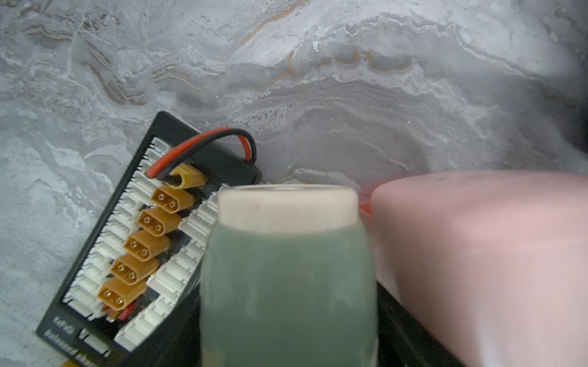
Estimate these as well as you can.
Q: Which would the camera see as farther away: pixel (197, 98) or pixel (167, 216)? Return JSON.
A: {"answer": "pixel (197, 98)"}
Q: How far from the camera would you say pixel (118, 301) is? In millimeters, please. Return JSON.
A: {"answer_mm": 109}
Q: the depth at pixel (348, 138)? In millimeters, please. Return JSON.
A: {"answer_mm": 132}
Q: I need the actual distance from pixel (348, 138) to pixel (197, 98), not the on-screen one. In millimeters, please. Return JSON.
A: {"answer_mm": 102}
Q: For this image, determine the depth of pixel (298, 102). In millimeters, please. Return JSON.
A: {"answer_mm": 133}
